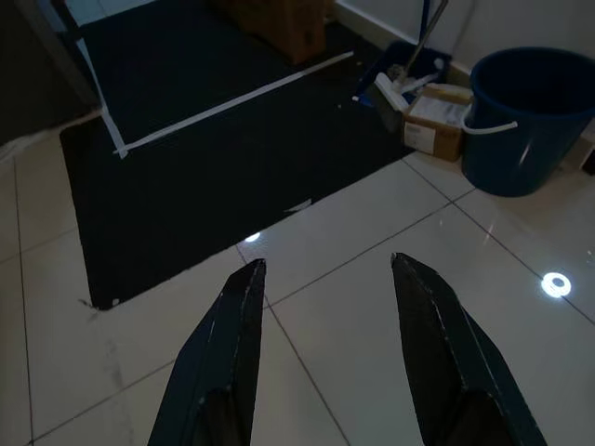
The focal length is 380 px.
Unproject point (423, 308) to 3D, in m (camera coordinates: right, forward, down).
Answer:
(0.028, 0.085, 0.019)

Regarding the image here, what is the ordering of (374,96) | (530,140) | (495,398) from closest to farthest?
(495,398)
(530,140)
(374,96)

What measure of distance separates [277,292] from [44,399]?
564 mm

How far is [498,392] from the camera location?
0.214 ft

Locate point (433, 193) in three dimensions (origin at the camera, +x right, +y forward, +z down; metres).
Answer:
(0.360, 1.023, -0.080)

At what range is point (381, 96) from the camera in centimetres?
124.8

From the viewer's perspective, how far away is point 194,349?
7.5 centimetres

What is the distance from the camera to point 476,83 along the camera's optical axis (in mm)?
864

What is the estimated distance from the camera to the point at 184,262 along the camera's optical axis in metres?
1.01

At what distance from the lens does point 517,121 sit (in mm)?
802

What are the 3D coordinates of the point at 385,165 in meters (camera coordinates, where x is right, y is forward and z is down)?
(0.251, 1.117, -0.169)

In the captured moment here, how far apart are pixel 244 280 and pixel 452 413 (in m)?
0.05

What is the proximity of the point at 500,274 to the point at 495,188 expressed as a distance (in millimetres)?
243

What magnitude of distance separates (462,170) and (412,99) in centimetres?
30.3

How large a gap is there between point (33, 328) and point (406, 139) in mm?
1124

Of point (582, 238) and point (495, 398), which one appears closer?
point (495, 398)

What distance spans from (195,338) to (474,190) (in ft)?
3.46

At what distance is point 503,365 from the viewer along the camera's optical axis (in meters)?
0.07

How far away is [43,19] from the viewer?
1262mm

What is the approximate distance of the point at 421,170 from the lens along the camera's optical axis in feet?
3.54

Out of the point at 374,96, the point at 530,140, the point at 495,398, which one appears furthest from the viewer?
the point at 374,96

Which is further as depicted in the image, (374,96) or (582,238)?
(374,96)
